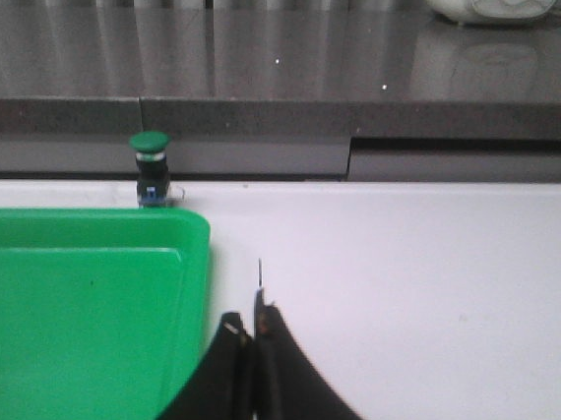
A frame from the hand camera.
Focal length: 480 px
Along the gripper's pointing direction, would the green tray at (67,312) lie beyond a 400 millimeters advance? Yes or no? No.
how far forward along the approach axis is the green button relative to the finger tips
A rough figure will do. Roughly 353 millimeters.
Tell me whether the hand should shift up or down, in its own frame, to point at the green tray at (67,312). Down.
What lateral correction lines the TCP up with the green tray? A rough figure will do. Left 135 millimeters.
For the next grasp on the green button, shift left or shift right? Left.
